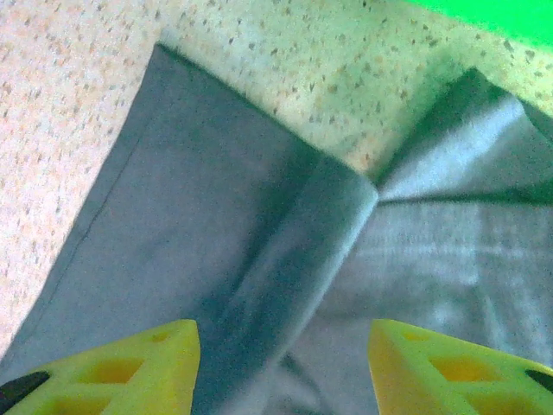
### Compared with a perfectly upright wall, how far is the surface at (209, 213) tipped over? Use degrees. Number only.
90

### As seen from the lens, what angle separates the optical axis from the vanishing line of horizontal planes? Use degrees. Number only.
75

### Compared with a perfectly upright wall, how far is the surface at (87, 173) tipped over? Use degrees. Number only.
90

